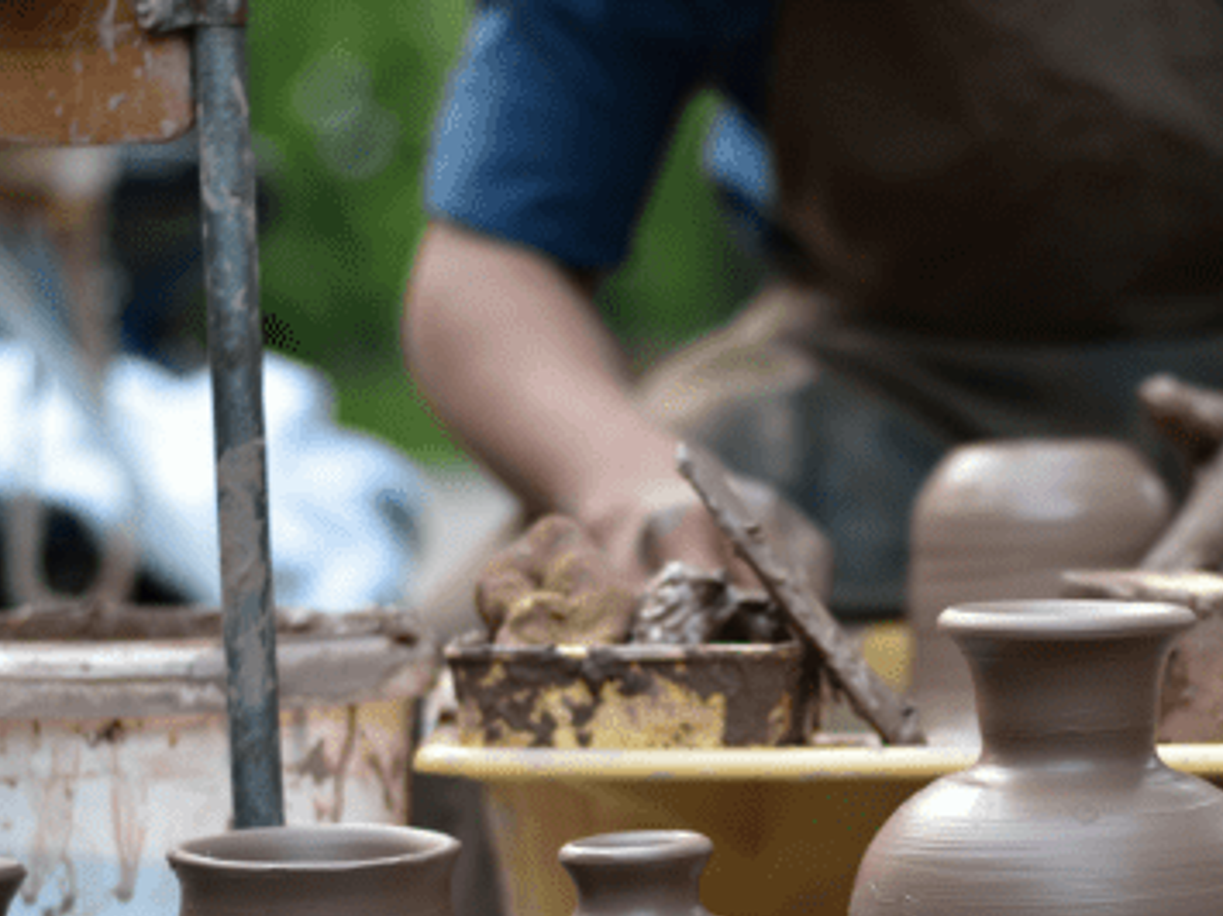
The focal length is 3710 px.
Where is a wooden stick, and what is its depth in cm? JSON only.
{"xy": [797, 600], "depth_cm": 154.9}
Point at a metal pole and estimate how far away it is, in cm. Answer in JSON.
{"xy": [235, 432], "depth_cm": 149.6}
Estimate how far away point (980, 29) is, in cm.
203.2
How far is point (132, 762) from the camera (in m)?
1.56
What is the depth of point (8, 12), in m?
1.43
